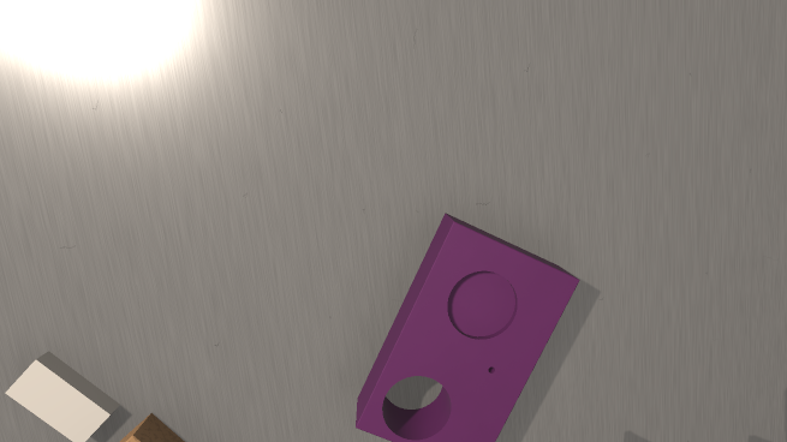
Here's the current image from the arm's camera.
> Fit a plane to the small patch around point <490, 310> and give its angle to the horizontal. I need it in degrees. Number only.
0
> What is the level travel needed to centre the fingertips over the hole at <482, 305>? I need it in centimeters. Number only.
6
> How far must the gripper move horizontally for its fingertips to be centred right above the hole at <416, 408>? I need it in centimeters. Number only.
10
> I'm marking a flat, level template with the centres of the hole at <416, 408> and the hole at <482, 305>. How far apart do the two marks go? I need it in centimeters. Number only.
8
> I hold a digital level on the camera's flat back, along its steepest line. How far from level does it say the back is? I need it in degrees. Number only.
8
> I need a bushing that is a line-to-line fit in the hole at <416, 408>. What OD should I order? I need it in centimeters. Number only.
4
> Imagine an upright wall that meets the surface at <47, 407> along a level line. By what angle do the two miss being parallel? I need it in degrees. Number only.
90
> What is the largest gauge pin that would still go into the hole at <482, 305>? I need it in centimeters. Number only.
4
